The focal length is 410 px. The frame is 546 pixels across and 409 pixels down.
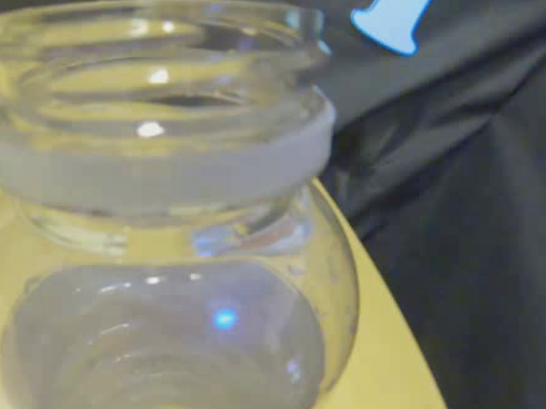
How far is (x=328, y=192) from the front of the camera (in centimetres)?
89.0

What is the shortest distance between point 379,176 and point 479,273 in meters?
0.324

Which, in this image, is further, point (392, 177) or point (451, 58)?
point (392, 177)

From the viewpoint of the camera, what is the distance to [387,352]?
0.393 m

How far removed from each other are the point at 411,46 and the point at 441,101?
15.0cm

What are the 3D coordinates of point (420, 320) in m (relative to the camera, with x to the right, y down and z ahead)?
(0.356, 0.285, 0.876)

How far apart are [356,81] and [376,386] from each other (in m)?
0.631

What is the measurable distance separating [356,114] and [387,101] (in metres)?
0.075

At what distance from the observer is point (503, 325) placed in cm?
72.2

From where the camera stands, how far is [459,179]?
902 millimetres

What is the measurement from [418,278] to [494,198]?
282mm

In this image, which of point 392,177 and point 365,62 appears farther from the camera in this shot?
point 392,177

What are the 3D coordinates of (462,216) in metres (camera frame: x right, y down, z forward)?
(0.441, 0.010, 0.875)

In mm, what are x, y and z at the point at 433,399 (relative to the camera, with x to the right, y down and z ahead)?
(188, 223, 370)

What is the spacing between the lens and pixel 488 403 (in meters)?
0.668

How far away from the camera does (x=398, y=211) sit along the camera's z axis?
99.0 centimetres

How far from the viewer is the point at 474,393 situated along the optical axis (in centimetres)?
70.2

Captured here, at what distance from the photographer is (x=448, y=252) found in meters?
0.878

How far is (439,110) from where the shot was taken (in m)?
0.814

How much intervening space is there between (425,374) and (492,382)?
1.485 ft

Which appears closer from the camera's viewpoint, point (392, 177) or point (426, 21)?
point (426, 21)
